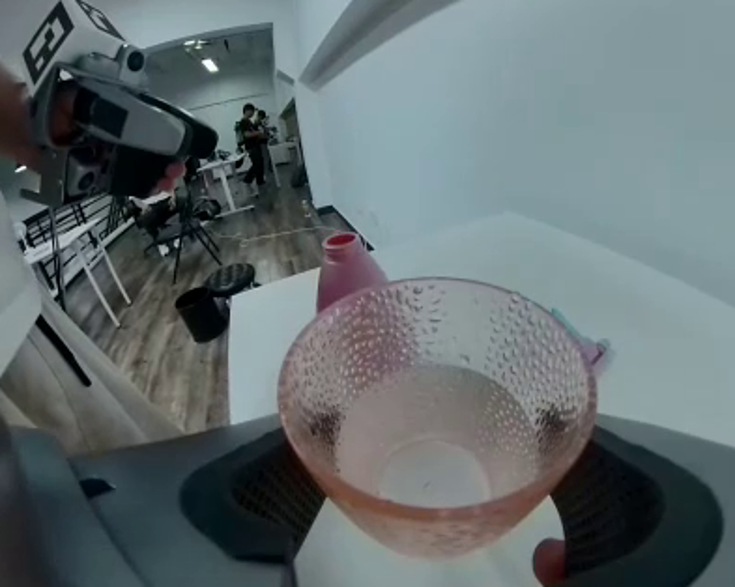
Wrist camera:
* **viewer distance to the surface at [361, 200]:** 204 cm
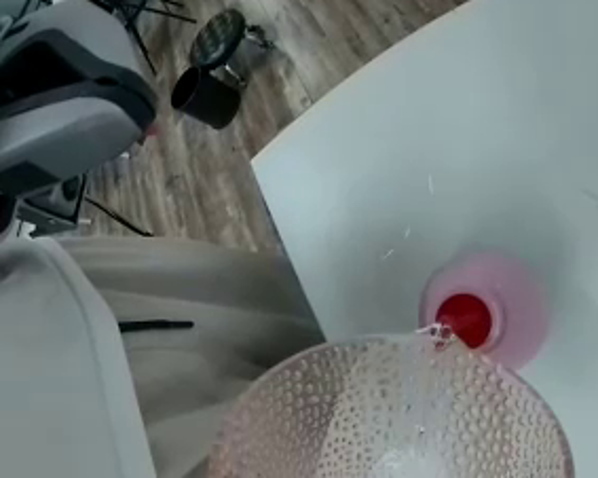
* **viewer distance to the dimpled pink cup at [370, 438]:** 7 cm
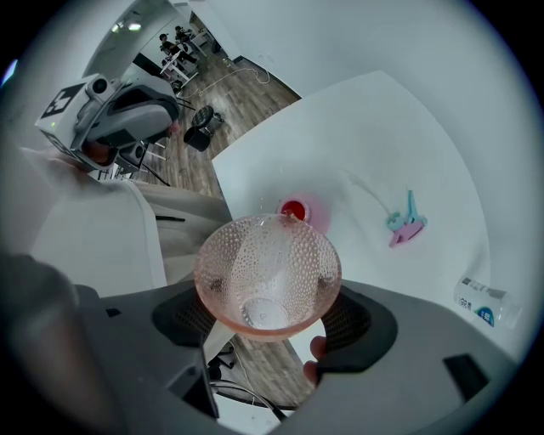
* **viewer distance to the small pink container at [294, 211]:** 11 cm
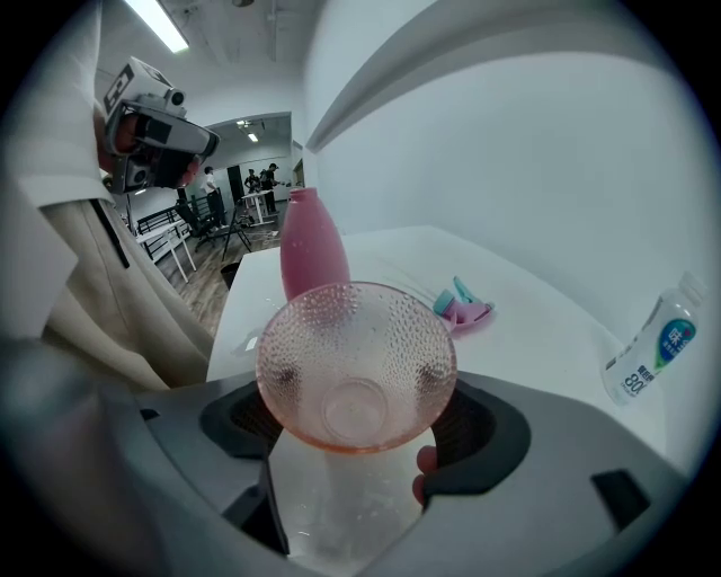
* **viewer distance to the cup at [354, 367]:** 8 cm
